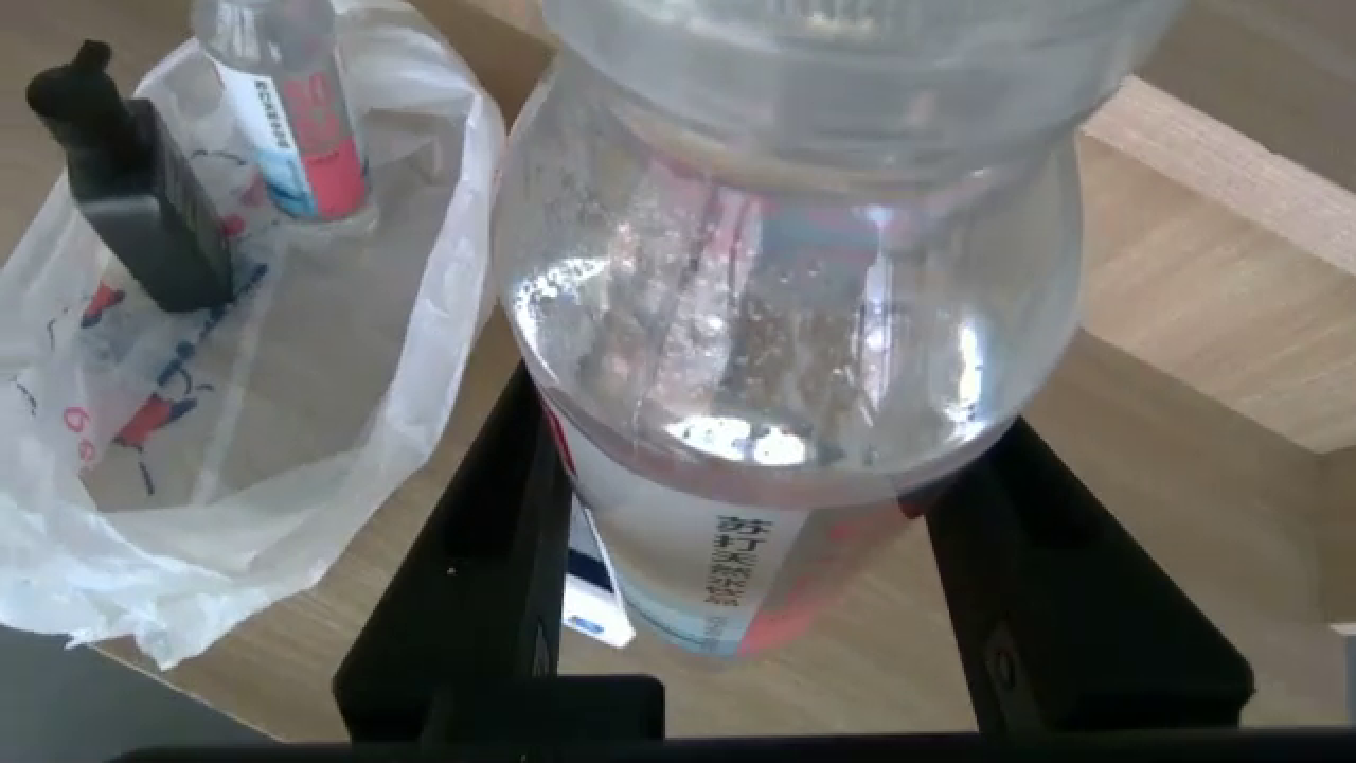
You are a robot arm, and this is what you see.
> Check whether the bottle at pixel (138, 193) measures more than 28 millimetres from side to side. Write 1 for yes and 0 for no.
1
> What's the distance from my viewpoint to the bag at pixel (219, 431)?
369 millimetres.
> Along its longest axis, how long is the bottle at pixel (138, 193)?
132 millimetres.
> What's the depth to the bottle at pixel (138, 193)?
312 millimetres.
